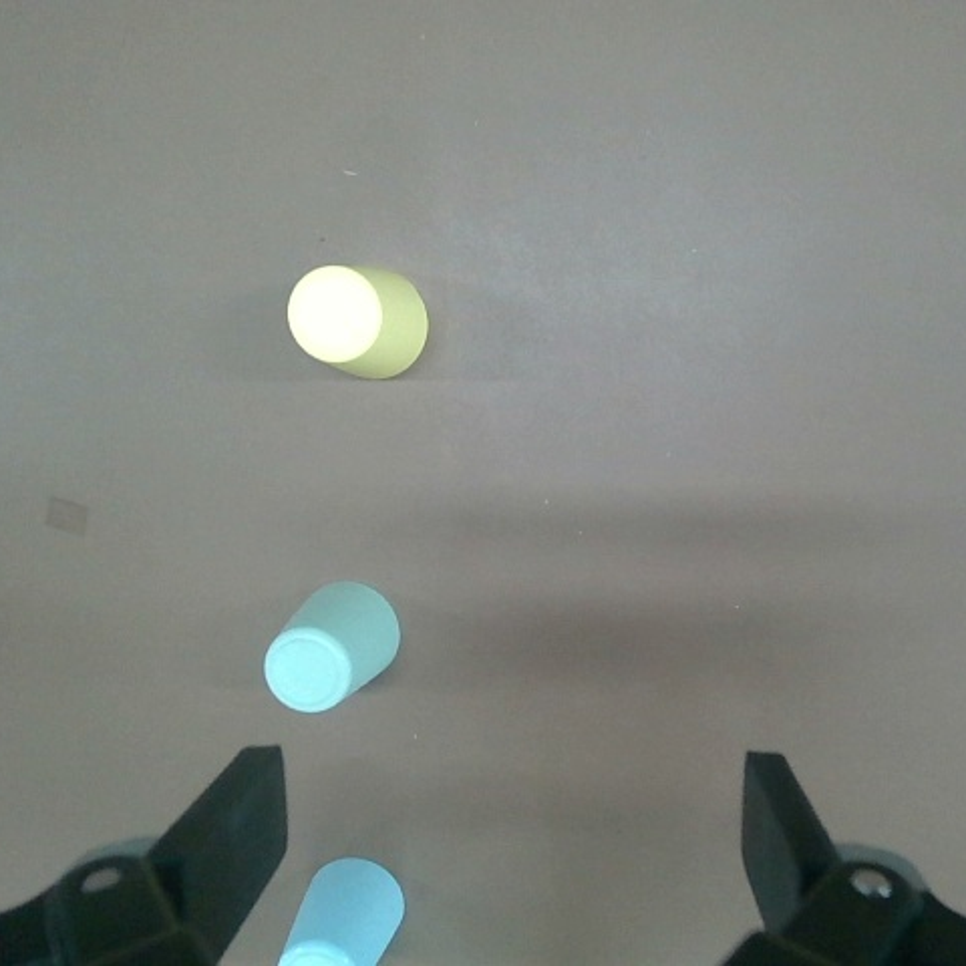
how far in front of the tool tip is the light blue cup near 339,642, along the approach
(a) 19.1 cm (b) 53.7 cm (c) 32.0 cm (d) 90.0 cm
c

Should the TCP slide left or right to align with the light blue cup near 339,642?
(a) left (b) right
a

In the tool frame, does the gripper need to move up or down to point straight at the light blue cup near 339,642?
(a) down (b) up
a

